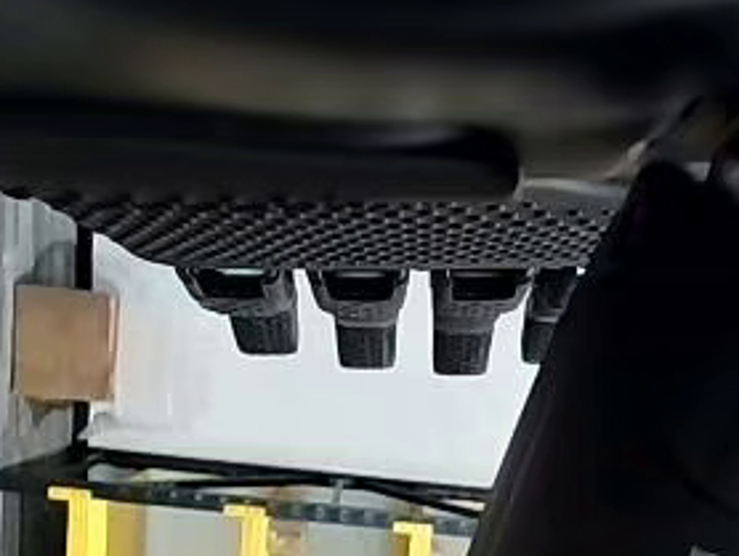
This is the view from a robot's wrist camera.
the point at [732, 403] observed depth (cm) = 6.2
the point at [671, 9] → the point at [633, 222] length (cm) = 1.8
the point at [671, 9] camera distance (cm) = 5.2
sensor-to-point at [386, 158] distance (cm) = 6.5
